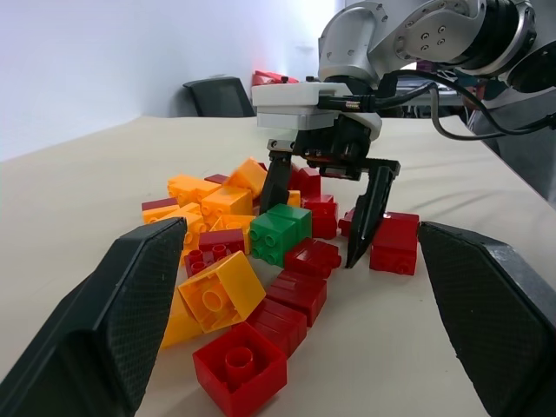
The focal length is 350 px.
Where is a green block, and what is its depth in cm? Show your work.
Pixel: (273, 234)
Edge pixels: (249, 232), (293, 246)
Span in the image = √((293 - 249)² + (246 - 232)²) = 46 px
Real span ≈ 3.5 cm
Distance = focal length × real span / span in the image = 350 × 3.5 / 46 = 26.6 cm
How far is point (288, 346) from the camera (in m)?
0.180
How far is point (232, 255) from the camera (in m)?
0.191
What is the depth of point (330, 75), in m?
0.264
